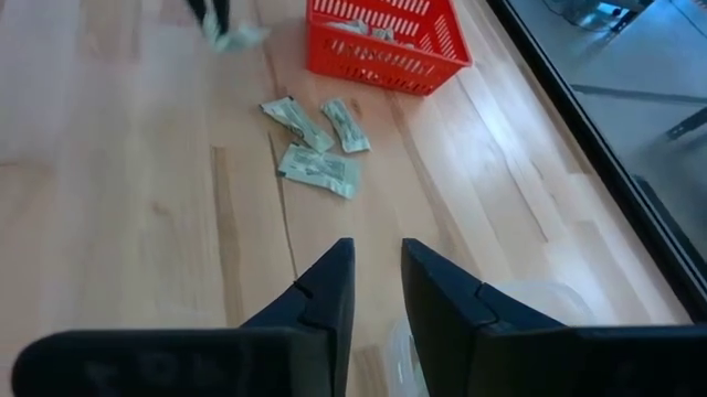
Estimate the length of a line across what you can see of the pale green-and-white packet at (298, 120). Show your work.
Physical span ≈ 6.0 cm
Edge pixels: (273, 101), (332, 145)
Span in the image = √((332 - 273)² + (145 - 101)²) = 74 px
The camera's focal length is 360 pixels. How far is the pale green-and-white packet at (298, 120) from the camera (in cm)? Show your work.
Depth = focal length · physical span / span in the image = 360 · 6.0 / 74 = 29.2 cm
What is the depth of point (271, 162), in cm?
26.6
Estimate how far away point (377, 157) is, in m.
0.30
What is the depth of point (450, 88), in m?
0.39
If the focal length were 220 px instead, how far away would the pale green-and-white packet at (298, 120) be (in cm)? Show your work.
Depth = focal length · physical span / span in the image = 220 · 6.0 / 74 = 17.8 cm
